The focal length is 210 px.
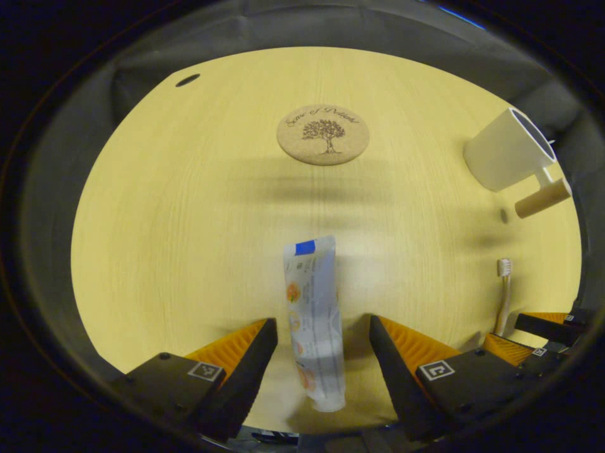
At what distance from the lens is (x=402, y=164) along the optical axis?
0.184m

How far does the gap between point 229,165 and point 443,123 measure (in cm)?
30.3

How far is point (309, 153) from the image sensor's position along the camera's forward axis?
0.187 metres

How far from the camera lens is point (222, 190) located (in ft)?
0.599

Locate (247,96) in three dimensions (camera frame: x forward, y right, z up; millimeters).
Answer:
(232, -88, 217)

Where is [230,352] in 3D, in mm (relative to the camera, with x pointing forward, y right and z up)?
(91, -45, -82)

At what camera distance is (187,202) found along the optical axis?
0.182 m

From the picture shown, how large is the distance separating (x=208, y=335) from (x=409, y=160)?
0.286 m

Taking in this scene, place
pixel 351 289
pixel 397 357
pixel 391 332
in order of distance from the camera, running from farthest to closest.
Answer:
pixel 351 289 → pixel 391 332 → pixel 397 357

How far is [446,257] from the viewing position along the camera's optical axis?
15.5cm

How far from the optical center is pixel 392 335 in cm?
10.3

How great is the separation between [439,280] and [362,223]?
9.8 cm

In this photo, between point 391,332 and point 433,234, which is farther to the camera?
point 433,234

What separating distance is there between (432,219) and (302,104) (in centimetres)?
22.3

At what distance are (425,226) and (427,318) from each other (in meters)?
0.100

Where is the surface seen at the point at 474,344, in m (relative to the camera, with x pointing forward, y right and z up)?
(0.122, 0.187, -0.152)

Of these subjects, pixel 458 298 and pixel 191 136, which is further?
pixel 191 136

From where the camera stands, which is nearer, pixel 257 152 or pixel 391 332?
pixel 391 332

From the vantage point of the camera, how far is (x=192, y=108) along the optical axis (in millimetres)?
235

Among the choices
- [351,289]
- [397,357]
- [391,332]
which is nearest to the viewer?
[397,357]

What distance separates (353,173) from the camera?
0.182m

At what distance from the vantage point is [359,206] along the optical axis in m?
0.173

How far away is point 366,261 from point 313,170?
0.349 feet
